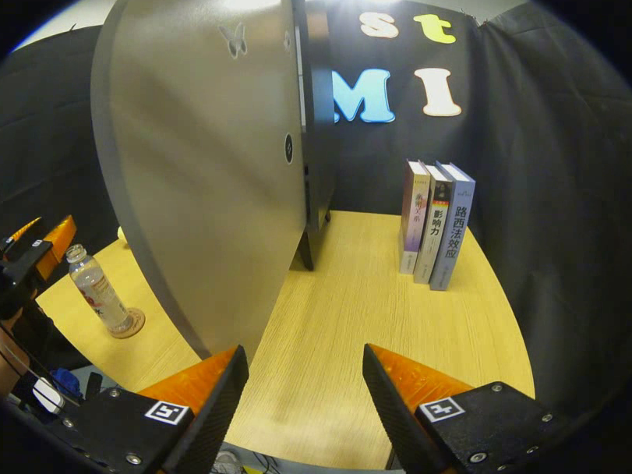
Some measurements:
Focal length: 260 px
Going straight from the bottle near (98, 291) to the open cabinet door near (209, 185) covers 0.342 meters.
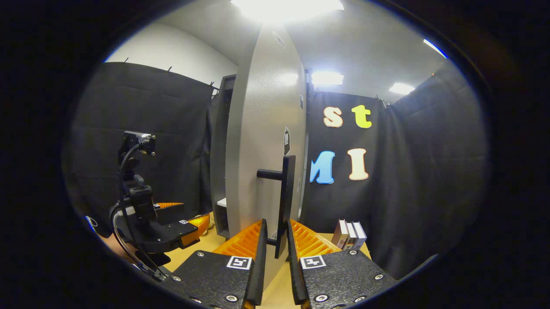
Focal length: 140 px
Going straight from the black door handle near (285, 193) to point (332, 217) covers 0.875 meters.
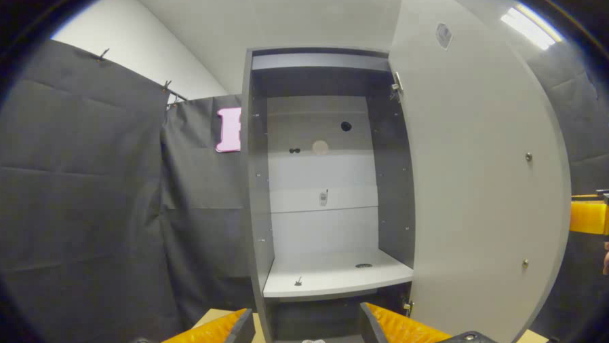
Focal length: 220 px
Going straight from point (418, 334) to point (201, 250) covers 1.019 meters.
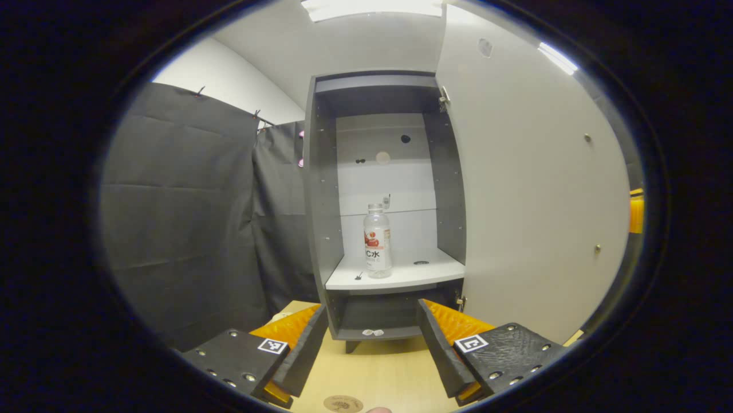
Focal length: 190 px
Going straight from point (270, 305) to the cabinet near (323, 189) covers 1.126 meters.
